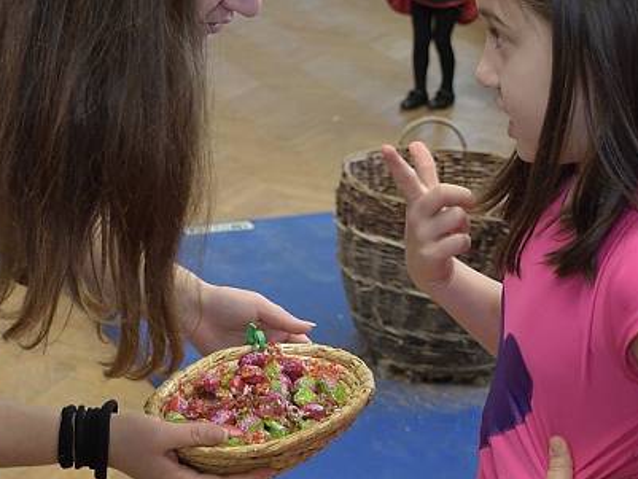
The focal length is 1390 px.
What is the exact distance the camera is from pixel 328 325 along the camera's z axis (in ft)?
11.7

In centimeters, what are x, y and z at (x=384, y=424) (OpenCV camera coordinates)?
(15, 41, 311)

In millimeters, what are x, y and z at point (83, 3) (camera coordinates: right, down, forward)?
(-200, -200, 1175)

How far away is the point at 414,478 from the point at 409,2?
308cm

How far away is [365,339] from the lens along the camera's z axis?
11.2 feet

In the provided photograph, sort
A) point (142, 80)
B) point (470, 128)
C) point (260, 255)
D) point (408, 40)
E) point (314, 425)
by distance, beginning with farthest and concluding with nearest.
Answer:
point (408, 40) → point (470, 128) → point (260, 255) → point (314, 425) → point (142, 80)

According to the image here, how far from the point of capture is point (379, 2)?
7.56 m

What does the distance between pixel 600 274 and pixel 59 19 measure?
57 centimetres

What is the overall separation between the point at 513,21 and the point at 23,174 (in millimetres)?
520

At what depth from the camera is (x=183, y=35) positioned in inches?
48.2

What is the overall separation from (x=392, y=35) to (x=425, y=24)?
1.28m

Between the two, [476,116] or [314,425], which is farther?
[476,116]

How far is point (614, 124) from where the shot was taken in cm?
136

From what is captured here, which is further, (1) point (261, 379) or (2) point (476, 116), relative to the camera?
(2) point (476, 116)

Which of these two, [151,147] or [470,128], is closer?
[151,147]

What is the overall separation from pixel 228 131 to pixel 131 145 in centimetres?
398

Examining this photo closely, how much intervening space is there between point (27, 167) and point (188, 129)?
15 centimetres

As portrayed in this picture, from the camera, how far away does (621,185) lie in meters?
1.36

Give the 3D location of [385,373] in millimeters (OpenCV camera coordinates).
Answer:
(158, 318, 3317)

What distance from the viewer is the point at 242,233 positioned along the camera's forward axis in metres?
4.06

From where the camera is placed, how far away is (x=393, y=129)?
5.42m

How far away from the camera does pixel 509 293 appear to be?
1540 mm

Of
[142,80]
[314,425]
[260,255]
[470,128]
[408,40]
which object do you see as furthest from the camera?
[408,40]
